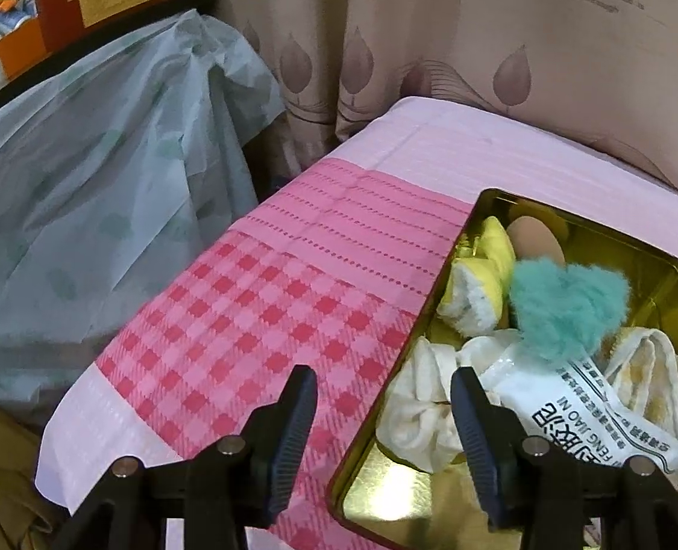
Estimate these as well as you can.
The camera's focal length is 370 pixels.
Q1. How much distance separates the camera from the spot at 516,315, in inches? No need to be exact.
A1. roughly 7 inches

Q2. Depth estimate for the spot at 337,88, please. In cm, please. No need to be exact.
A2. roughly 50 centimetres

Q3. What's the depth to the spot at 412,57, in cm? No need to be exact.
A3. roughly 45 centimetres

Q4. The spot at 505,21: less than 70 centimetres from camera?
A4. yes

